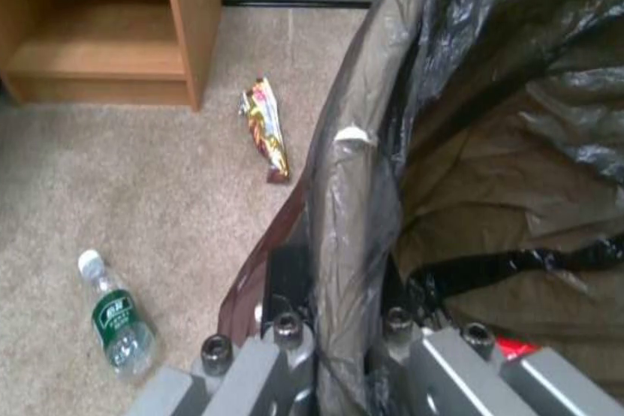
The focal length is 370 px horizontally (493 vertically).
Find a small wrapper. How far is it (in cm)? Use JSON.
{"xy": [259, 107], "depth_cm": 75.5}
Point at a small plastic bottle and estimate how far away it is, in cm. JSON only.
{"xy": [126, 338], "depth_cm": 51.8}
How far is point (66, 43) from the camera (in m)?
0.80
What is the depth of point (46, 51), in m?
0.79
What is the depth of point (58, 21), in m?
0.84
